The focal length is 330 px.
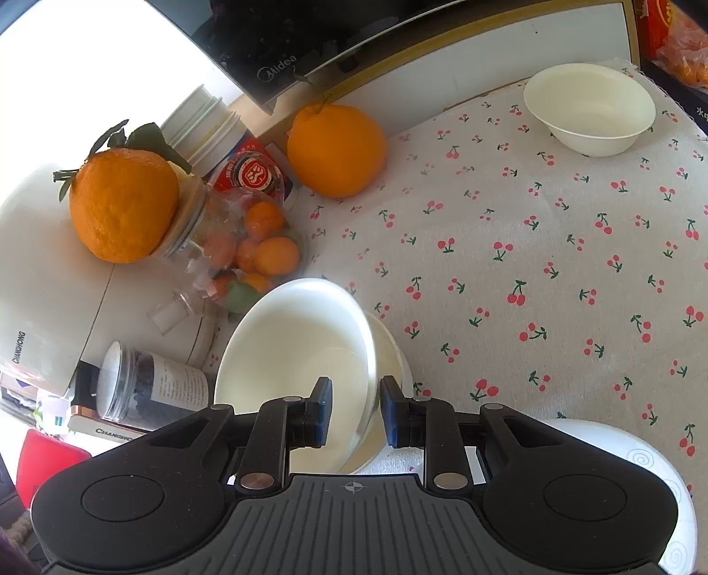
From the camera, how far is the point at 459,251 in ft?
0.77

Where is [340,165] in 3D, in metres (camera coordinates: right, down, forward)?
(-0.013, -0.126, 0.279)

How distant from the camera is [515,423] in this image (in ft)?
0.25

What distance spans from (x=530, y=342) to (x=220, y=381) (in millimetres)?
185

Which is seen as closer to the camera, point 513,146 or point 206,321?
point 513,146

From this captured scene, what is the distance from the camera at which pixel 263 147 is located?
0.33 meters

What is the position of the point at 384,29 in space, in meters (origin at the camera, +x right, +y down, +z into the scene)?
(0.025, -0.240, 0.212)

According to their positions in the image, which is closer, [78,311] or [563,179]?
[563,179]

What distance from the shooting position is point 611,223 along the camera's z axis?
0.17 meters

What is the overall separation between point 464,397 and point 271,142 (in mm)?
345

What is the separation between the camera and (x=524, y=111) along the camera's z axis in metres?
0.25

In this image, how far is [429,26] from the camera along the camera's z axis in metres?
0.26

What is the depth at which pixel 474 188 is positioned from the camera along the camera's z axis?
0.25 metres

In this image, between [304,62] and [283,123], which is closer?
[304,62]

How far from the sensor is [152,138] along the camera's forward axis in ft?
0.73

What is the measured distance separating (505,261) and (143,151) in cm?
29.3

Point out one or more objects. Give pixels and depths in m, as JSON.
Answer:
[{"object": "small white bowl", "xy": [591, 108], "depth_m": 0.206}, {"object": "large white bowl", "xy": [291, 345], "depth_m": 0.183}]

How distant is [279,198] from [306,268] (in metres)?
0.10
